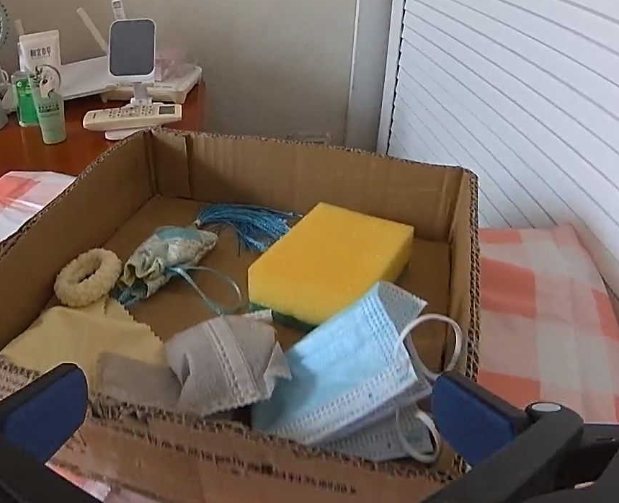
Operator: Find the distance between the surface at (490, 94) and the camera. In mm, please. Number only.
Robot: 574
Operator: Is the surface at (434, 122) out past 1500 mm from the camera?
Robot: no
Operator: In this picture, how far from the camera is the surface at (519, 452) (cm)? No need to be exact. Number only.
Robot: 9
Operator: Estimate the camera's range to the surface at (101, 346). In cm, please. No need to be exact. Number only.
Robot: 27
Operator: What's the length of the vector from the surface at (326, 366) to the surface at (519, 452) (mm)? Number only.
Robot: 152
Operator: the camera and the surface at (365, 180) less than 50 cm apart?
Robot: yes
